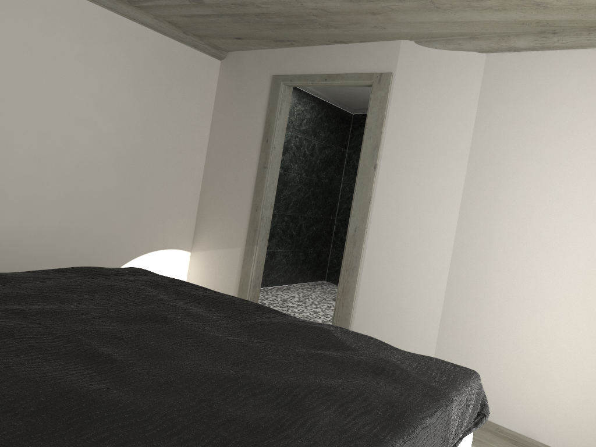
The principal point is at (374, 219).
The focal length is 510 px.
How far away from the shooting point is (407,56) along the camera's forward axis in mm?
4198

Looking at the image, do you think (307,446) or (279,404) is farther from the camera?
(279,404)

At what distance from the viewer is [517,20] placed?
135 inches

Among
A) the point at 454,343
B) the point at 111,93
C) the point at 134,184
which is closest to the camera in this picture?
the point at 454,343

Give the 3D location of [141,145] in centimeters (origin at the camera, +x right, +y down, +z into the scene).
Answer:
(-227, -72, 496)

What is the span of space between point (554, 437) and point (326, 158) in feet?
17.9

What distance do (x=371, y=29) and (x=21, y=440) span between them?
145 inches

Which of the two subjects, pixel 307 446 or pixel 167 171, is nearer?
pixel 307 446

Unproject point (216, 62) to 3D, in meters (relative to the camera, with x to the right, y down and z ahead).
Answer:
(-1.75, -1.74, 5.62)

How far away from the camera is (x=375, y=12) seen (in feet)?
12.2

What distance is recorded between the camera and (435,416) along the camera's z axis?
5.43 feet

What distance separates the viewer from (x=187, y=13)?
4.48 m

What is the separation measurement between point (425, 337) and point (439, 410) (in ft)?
7.69

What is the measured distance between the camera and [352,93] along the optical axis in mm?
6897

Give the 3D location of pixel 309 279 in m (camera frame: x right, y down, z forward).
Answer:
(-1.02, 0.94, 8.04)

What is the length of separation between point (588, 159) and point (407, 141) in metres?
1.41

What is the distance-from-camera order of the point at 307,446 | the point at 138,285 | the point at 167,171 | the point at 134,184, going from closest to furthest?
the point at 307,446, the point at 138,285, the point at 134,184, the point at 167,171

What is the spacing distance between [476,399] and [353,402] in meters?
0.72

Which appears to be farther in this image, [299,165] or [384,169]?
[299,165]

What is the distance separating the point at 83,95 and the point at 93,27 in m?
0.59

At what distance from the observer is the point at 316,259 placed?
8111 mm

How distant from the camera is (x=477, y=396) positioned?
209cm

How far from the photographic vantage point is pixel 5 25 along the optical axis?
378 centimetres
